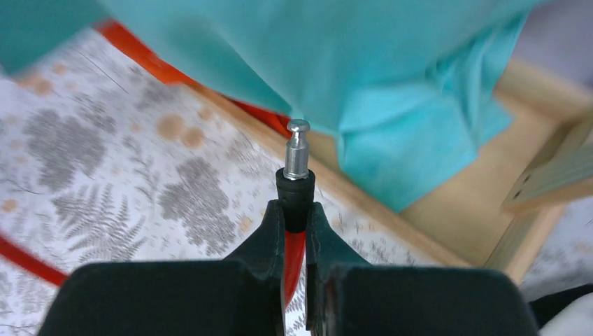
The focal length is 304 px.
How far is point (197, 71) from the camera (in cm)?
20.7
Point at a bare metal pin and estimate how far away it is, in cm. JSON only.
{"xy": [297, 149], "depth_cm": 11.7}
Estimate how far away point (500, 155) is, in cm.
34.7
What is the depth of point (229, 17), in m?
0.156
